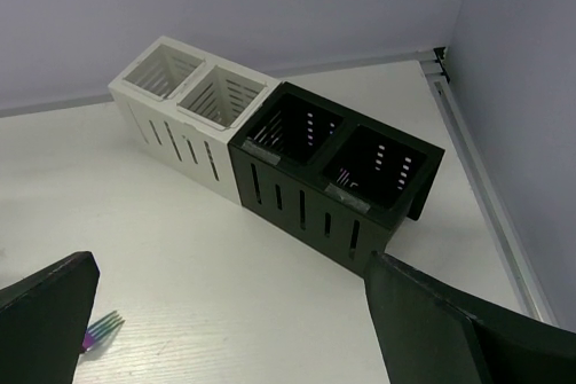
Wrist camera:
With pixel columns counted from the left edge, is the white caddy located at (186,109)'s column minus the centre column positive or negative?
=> Negative
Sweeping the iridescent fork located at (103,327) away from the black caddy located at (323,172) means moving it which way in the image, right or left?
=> Left
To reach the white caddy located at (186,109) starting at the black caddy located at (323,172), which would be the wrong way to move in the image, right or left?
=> Right
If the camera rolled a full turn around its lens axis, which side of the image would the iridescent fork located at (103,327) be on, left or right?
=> Left
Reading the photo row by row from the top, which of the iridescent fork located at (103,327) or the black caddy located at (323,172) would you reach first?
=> The black caddy
